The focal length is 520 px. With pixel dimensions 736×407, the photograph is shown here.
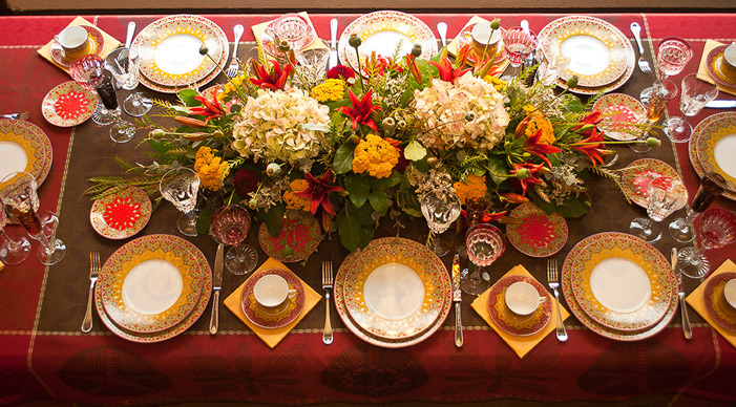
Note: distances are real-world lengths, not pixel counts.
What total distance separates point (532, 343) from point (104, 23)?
207 centimetres

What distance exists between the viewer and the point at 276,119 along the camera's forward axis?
60.9 inches

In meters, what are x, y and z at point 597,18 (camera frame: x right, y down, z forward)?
(0.96, -0.78, 2.19)

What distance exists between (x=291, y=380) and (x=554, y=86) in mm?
1365

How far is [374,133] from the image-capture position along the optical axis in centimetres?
163

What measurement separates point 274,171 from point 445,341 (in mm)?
751

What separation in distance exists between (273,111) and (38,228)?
0.89 meters

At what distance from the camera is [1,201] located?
1722 millimetres

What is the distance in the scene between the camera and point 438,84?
1601 mm

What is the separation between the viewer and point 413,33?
2146 mm

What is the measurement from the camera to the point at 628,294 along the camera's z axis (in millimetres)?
1700

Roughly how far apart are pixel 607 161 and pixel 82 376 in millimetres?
1924

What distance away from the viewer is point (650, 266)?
5.68 ft

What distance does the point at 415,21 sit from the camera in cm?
216

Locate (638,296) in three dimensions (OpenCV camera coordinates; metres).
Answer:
(0.88, 0.30, 1.70)

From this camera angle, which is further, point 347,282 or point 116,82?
point 116,82

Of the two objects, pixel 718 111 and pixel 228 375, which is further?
pixel 718 111

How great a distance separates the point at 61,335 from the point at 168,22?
129 cm

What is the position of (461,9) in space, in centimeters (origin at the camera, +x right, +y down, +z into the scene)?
(59, -123, 332)

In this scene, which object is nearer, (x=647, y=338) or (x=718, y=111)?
(x=647, y=338)

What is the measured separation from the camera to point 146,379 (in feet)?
5.44
